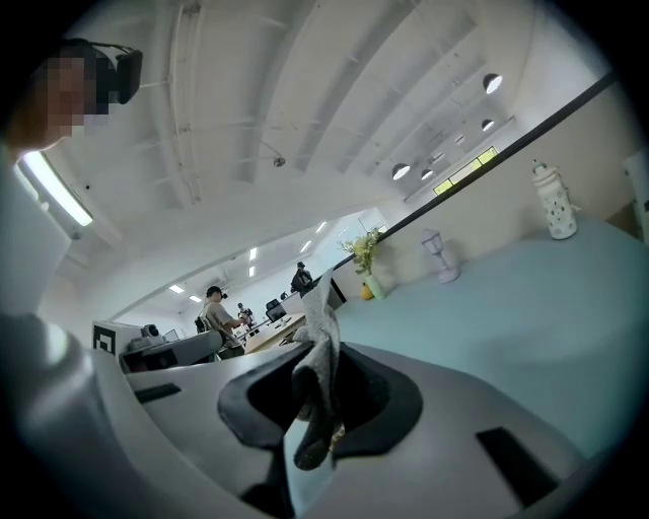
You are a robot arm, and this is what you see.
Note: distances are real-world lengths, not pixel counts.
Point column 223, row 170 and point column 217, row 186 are 0.34 m apart.
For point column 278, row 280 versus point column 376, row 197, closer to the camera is point column 376, row 197.
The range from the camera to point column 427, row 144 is 3.91 m.
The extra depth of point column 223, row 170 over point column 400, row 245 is 1.59 m.
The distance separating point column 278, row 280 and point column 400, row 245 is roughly 5.24 m.
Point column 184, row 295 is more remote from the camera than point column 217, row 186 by 1.58 m.
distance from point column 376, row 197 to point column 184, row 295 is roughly 7.15 m
